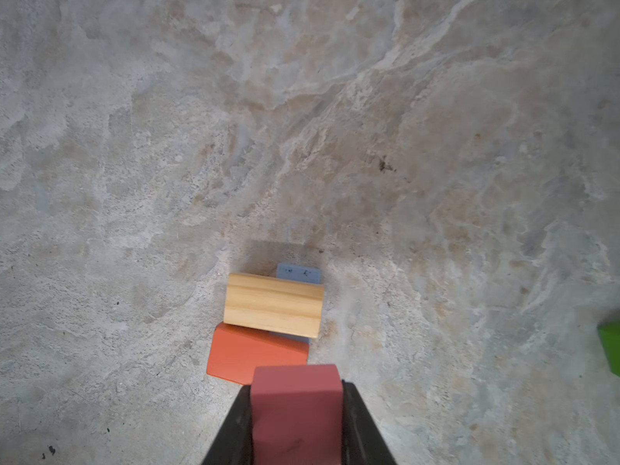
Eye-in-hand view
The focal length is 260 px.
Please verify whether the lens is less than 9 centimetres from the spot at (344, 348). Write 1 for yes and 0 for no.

0

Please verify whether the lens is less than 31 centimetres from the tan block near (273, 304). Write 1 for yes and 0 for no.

1

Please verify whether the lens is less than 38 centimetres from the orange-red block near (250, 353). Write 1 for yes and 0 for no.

1

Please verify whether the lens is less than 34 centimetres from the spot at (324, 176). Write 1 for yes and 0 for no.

1

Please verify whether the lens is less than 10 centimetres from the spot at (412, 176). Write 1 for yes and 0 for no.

0

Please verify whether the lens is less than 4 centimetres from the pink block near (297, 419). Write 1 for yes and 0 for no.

0

